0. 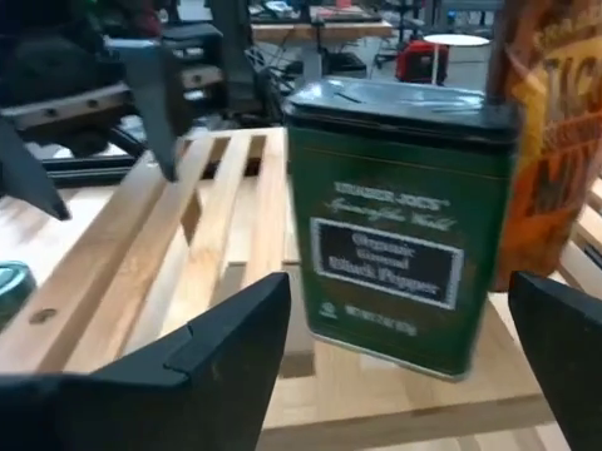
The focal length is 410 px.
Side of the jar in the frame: left.
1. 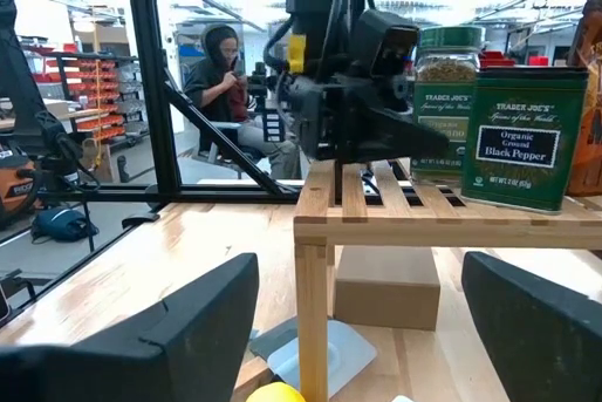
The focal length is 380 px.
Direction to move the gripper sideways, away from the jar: left.
